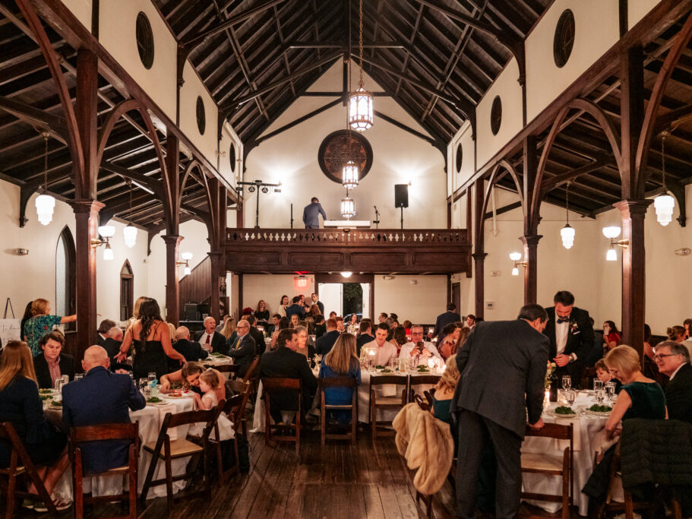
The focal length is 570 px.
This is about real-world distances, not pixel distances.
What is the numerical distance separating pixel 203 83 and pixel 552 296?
10.6m

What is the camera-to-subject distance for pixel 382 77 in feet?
61.0

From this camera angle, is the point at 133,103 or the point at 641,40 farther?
the point at 133,103

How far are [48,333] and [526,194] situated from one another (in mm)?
8373

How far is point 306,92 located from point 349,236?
583 cm

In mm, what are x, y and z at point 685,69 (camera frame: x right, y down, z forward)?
(4657, -2605, 7883)

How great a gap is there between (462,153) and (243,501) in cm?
1354

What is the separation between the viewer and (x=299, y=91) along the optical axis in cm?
1880

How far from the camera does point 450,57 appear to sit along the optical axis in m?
13.9

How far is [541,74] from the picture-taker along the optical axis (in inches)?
403

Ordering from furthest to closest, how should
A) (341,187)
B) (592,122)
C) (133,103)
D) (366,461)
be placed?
1. (341,187)
2. (592,122)
3. (133,103)
4. (366,461)

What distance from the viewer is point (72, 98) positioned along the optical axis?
9.56 m

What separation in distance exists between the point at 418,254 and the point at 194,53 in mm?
7819

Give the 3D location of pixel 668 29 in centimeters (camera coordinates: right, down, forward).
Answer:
(397, -283, 708)

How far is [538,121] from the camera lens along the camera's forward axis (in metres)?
10.4

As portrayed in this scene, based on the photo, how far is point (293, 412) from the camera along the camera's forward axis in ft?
23.4

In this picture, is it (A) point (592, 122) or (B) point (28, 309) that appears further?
(A) point (592, 122)

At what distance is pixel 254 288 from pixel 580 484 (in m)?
14.9

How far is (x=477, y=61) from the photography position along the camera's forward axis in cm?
1333

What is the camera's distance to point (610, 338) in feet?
33.9

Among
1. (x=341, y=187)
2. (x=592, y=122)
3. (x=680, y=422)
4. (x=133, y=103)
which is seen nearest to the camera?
(x=680, y=422)

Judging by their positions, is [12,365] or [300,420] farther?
[300,420]

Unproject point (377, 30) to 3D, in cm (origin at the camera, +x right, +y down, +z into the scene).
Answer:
(91, -650, 1624)
